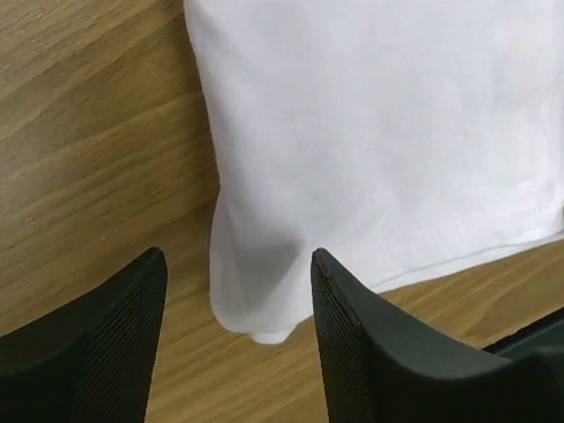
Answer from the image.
Prompt: Which object, the surface at [491, 93] or the surface at [170, 39], has more distance to the camera?
Response: I'd go with the surface at [491, 93].

Prompt: What's the depth to the surface at [290, 322]?
Response: Estimated at 0.179 m.

Prompt: Distance, the surface at [484, 65] to the surface at [37, 147]?
Response: Roughly 0.137 m.

Prompt: Tell me which of the surface at [377, 159] and the surface at [221, 162] sits nearer to the lens.
Response: Closer: the surface at [221, 162]

Prompt: Tell me the distance between the camera and the surface at [484, 65].
Response: Maybe 0.161 m.

Prompt: Estimate the distance from the camera to the surface at [37, 147].
Response: Approximately 0.141 m.

